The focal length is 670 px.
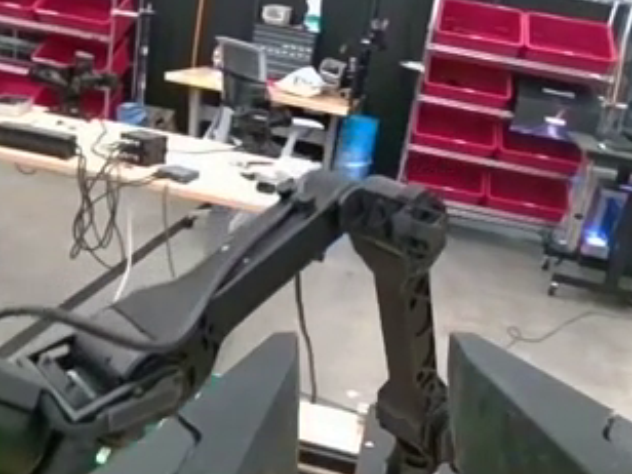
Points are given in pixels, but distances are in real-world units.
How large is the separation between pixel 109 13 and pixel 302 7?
132.9 cm

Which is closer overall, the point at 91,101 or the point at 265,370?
the point at 265,370

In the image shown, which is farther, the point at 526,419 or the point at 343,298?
the point at 343,298

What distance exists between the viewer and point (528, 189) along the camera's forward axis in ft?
14.463

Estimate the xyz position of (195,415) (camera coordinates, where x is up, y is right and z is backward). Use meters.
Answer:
(-0.020, -0.014, -0.074)

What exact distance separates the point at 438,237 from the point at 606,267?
372.9 centimetres

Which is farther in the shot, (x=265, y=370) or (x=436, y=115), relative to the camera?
(x=436, y=115)

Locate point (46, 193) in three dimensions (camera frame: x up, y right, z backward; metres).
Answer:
(0.262, -1.648, -4.051)

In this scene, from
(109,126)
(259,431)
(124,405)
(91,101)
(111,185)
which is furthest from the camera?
(91,101)

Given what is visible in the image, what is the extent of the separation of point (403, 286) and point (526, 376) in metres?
0.497

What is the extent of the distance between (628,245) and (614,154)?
1.772 feet

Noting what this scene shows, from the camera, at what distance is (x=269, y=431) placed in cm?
7.7

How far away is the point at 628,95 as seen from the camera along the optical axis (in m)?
4.268

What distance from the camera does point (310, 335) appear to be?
9.875 ft

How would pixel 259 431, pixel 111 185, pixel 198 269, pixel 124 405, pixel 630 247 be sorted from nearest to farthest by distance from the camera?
pixel 259 431, pixel 124 405, pixel 198 269, pixel 111 185, pixel 630 247

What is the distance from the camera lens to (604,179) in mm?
3916

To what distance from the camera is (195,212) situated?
3.900 meters

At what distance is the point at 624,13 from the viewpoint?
13.765ft

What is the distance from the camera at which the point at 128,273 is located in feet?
10.457

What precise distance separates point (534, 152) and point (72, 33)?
10.555ft

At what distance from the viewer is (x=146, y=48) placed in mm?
4914

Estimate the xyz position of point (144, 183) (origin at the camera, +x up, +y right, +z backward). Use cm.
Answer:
(16.4, -52.8, -205.2)

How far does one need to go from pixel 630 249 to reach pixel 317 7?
102.14 inches
